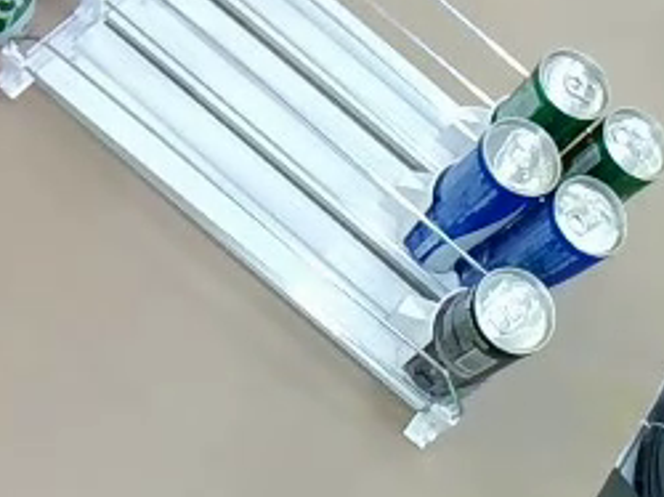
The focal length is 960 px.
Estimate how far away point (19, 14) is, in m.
0.575
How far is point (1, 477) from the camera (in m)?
0.533
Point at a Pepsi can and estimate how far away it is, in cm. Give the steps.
Pixel: (569, 232)
Opposite edges: (533, 211), (580, 271)
Size in pixels = sqrt((580 - 533)^2 + (271 - 211)^2) = 76 px
True size: about 4.6 cm
Distance = focal length * true size / size in pixels = 960 * 4.6 / 76 = 58.1 cm
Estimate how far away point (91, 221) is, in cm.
59.3
